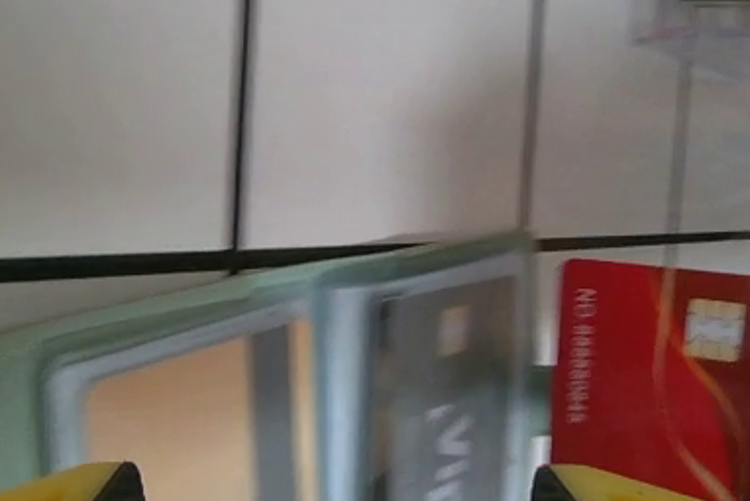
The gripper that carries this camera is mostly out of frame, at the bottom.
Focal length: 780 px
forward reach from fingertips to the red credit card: 4 centimeters
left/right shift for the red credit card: 7 centimeters right
